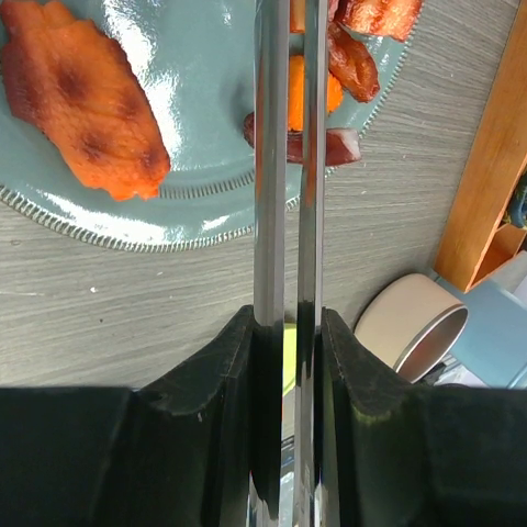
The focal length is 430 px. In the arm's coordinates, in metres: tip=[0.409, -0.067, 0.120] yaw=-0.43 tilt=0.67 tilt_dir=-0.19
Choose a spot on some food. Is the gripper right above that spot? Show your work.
Food: pixel (71, 85)
Spot straight below the gripper: (170, 201)
Offset right in the image ≈ -0.030 m
Offset up in the image ≈ 0.063 m
Image right, in the arm's axes = (cos(yaw), sin(yaw)) = (cos(-0.43), sin(-0.43)) = (0.909, -0.417)
Image up, in the arm's axes = (-sin(yaw), cos(yaw)) = (0.417, 0.909)
Move = offset right × image right + offset up × image up = -0.030 × (0.909, -0.417) + 0.063 × (0.417, 0.909) = (-0.001, 0.070) m
Target = tip + move = (0.409, -0.067) + (-0.001, 0.070) = (0.408, 0.003) m
Distance to move = √((-0.001)² + 0.070²) = 0.070 m
Lined up (within 0.02 m)? 0.070 ≥ 0.02, so no
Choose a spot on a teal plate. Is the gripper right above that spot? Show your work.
Teal plate: pixel (188, 48)
Spot straight below the gripper: (170, 201)
Offset right in the image ≈ 0.020 m
Offset up in the image ≈ 0.063 m
Image right, in the arm's axes = (cos(yaw), sin(yaw)) = (cos(-0.43), sin(-0.43)) = (0.909, -0.417)
Image up, in the arm's axes = (-sin(yaw), cos(yaw)) = (0.417, 0.909)
Move = offset right × image right + offset up × image up = 0.020 × (0.909, -0.417) + 0.063 × (0.417, 0.909) = (0.044, 0.049) m
Target = tip + move = (0.409, -0.067) + (0.044, 0.049) = (0.453, -0.018) m
Distance to move = √(0.044² + 0.049²) = 0.066 m
Lined up (within 0.02 m)? 0.066 ≥ 0.02, so no
